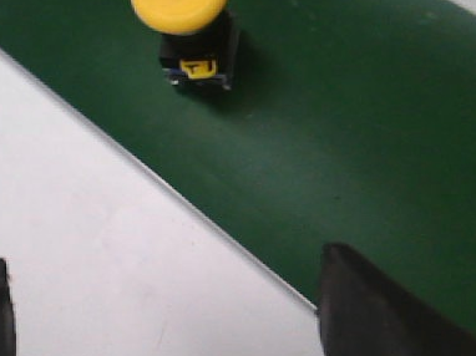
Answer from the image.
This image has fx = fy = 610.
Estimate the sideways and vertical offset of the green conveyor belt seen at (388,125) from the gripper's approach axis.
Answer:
right by 9.6cm / down by 2.2cm
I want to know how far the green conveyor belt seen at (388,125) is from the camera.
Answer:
26.9cm
